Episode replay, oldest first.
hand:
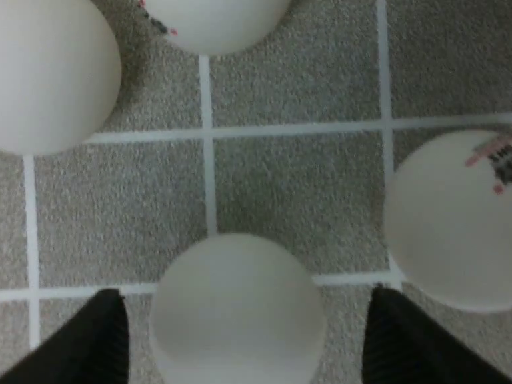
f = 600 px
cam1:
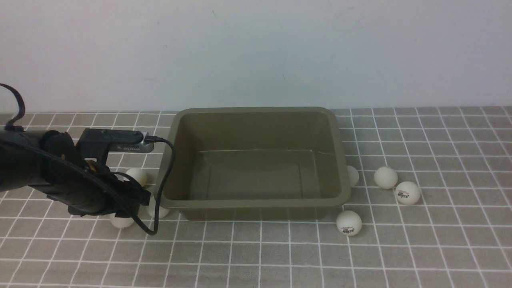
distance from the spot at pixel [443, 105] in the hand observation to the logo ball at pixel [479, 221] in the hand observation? roughly 4.8 centimetres
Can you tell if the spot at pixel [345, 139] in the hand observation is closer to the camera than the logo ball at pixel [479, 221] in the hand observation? nope
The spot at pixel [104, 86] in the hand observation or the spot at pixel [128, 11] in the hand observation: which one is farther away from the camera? the spot at pixel [128, 11] in the hand observation
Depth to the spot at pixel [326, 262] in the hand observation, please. roughly 15.9 centimetres
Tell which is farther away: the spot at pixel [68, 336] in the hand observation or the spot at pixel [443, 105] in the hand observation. the spot at pixel [443, 105] in the hand observation
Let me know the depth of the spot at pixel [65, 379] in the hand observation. roughly 8.2 centimetres
